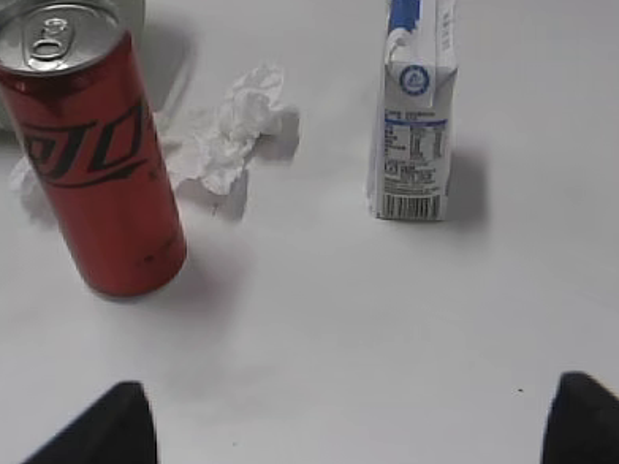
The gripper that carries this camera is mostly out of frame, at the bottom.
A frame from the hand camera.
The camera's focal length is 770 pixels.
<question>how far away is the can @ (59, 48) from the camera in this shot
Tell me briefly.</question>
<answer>Around 0.295 metres.</answer>
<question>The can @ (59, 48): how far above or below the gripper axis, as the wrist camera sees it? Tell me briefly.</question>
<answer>0.031 metres up.</answer>
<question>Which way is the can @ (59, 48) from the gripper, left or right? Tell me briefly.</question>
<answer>It's left for the can @ (59, 48).</answer>
